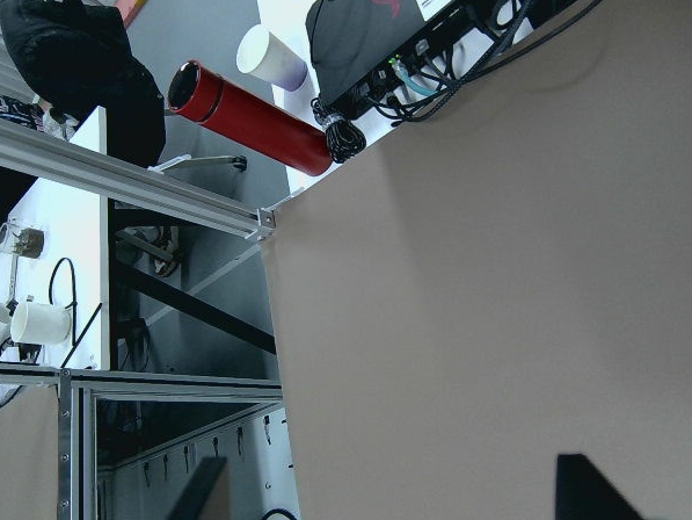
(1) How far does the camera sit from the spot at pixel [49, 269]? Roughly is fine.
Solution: approx. 148cm
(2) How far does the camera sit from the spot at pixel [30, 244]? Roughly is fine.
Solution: approx. 156cm
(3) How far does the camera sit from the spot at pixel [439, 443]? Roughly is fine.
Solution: approx. 50cm
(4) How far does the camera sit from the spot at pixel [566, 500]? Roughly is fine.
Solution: approx. 11cm
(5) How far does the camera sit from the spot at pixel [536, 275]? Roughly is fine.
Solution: approx. 46cm
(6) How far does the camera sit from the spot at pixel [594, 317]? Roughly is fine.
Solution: approx. 42cm
